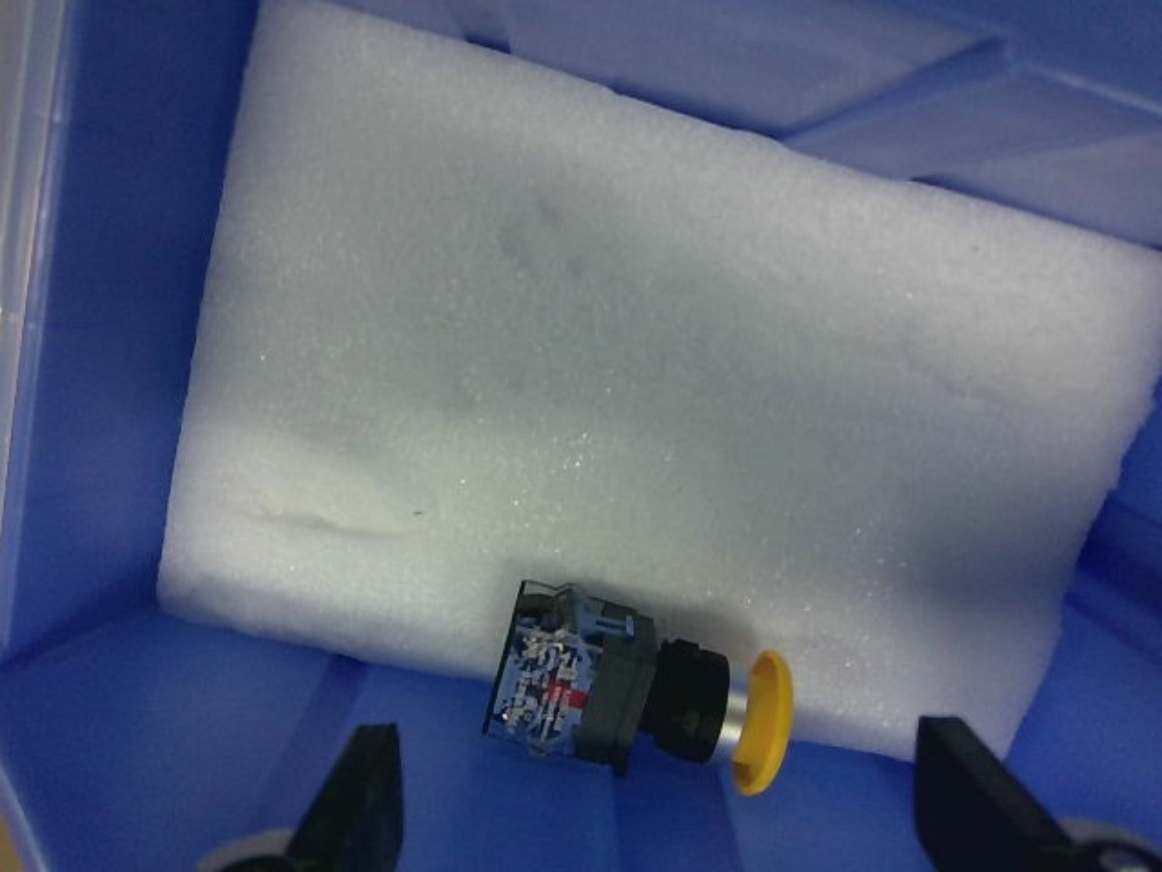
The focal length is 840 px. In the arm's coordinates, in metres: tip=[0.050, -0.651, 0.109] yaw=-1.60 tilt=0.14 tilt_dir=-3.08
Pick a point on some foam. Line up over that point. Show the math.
Foam: pixel (636, 364)
Going straight down, the gripper lands at: (625, 568)
Offset right in the picture ≈ 0.003 m
Offset up in the picture ≈ 0.059 m
Picture right, in the arm's axes = (cos(yaw), sin(yaw)) = (cos(-1.60), sin(-1.60)) = (-0.029, -1.000)
Picture up, in the arm's axes = (-sin(yaw), cos(yaw)) = (1.000, -0.029)
Move = offset right × picture right + offset up × picture up = 0.003 × (-0.029, -1.000) + 0.059 × (1.000, -0.029) = (0.059, -0.005) m
New position = tip + move = (0.050, -0.651) + (0.059, -0.005) = (0.109, -0.656) m
Length of the move = √(0.059² + (-0.005)²) = 0.059 m
Lined up before the move (within 0.02 m)? 0.059 ≥ 0.02, so no
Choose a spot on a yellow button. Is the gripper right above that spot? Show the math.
Yellow button: pixel (636, 691)
Going straight down, the gripper lands at: (625, 568)
Offset right in the picture ≈ 0.002 m
Offset up in the picture ≈ -0.020 m
Picture right, in the arm's axes = (cos(yaw), sin(yaw)) = (cos(-1.60), sin(-1.60)) = (-0.029, -1.000)
Picture up, in the arm's axes = (-sin(yaw), cos(yaw)) = (1.000, -0.029)
Move = offset right × picture right + offset up × picture up = 0.002 × (-0.029, -1.000) + (-0.020) × (1.000, -0.029) = (-0.020, -0.001) m
New position = tip + move = (0.050, -0.651) + (-0.020, -0.001) = (0.030, -0.652) m
Length of the move = √((-0.020)² + (-0.001)²) = 0.02002 m
Lined up (within 0.02 m)? 0.02002 ≥ 0.02, so no
